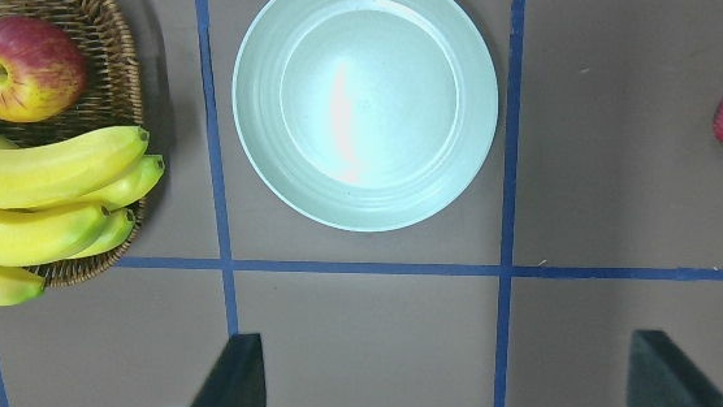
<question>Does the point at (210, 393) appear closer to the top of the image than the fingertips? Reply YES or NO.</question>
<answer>NO.</answer>
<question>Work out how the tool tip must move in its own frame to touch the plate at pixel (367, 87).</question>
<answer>4.6 centimeters to the left, 5.6 centimeters up, 32.3 centimeters forward.</answer>
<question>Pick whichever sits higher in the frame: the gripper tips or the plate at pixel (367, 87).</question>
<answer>The plate at pixel (367, 87).</answer>
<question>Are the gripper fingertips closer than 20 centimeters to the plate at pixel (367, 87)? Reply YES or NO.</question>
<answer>NO.</answer>
